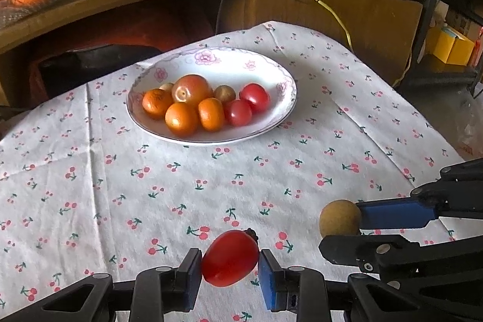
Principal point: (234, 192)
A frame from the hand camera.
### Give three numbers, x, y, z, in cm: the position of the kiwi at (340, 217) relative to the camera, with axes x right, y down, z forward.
(6.4, 1.6, 16.1)

